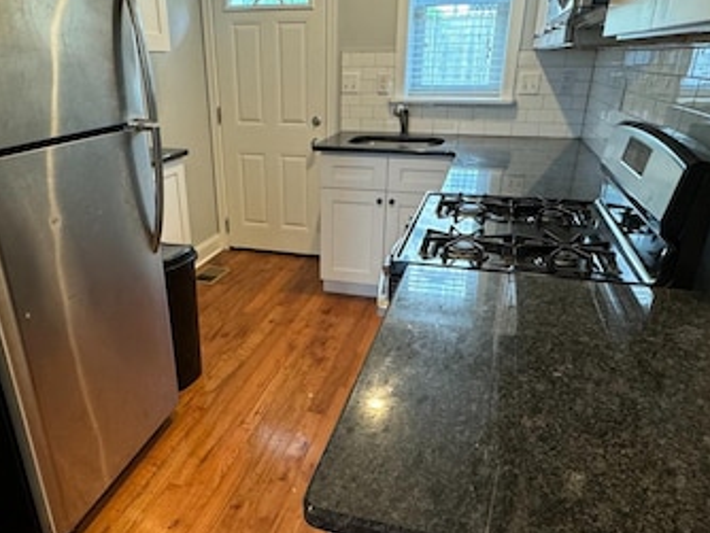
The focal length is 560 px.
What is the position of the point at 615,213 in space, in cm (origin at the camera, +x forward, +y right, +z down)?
(169, 73, -14)

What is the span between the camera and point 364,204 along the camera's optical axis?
324 cm

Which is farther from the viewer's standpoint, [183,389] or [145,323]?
[183,389]

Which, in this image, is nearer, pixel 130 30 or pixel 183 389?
pixel 130 30

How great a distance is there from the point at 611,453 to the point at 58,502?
4.87 ft

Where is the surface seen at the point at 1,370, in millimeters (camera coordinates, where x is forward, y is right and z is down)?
(1336, -904, 267)

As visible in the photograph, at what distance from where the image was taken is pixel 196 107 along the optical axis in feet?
12.3

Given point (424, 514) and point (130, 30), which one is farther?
point (130, 30)

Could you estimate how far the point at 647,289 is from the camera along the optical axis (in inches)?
49.7

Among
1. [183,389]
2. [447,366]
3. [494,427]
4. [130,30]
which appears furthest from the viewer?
[183,389]

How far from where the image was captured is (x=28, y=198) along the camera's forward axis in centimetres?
131

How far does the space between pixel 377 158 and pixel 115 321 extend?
182 cm

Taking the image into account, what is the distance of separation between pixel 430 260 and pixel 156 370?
45.2 inches

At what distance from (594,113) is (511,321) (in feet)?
7.79

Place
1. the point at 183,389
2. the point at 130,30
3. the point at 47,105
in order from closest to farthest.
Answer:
the point at 47,105
the point at 130,30
the point at 183,389

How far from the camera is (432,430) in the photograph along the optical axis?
766mm

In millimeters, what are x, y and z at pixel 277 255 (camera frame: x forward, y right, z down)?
(4100, -589, -64)

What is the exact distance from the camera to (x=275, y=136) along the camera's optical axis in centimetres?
387

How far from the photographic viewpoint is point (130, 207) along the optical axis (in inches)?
67.7

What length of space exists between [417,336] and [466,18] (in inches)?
115

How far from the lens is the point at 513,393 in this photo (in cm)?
87

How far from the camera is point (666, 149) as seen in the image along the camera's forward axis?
136cm

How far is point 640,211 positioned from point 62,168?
1.46 metres
